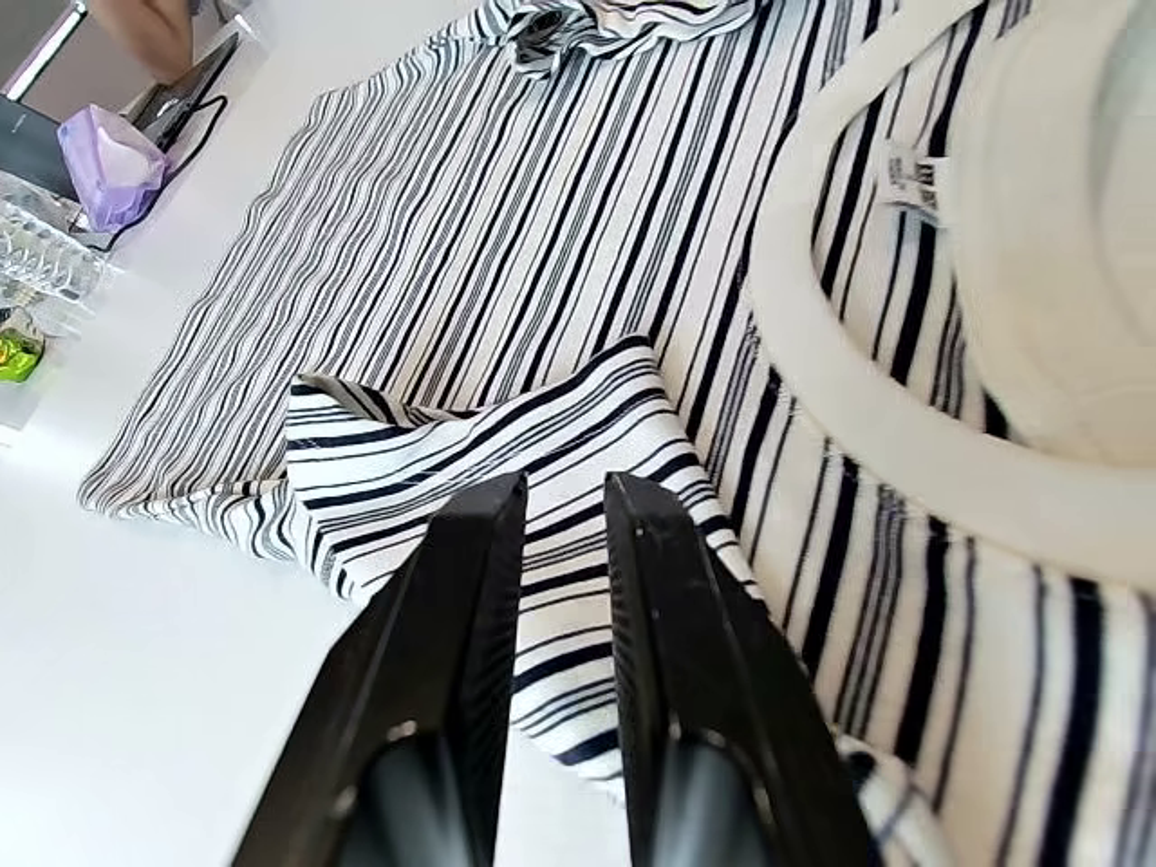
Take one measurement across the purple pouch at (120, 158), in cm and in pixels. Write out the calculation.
Actual span: about 9.0 cm
Edge pixels: (74, 182), (152, 143)
Span in the image = sqrt((152 - 74)^2 + (182 - 143)^2) = 87 px
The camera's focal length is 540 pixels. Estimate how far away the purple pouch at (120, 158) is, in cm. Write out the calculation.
Distance = focal length * actual span / span in the image = 540 * 9.0 / 87 = 55.9 cm
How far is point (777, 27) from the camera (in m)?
0.20
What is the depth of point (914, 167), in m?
0.14
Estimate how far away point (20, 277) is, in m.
0.55
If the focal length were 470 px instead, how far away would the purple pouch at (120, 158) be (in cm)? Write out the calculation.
Distance = focal length * actual span / span in the image = 470 * 9.0 / 87 = 48.6 cm
